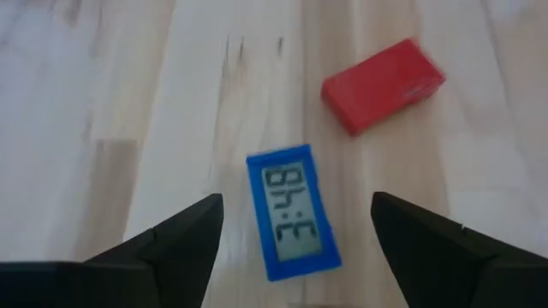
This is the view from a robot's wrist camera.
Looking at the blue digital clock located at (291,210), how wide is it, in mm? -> about 33 millimetres
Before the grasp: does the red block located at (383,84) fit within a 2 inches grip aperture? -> yep
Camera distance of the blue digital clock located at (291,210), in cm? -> about 13.9 centimetres
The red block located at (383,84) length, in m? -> about 0.064 metres
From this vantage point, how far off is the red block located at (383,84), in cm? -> about 15.6 centimetres
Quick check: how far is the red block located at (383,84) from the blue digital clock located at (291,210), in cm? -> about 8.8 centimetres
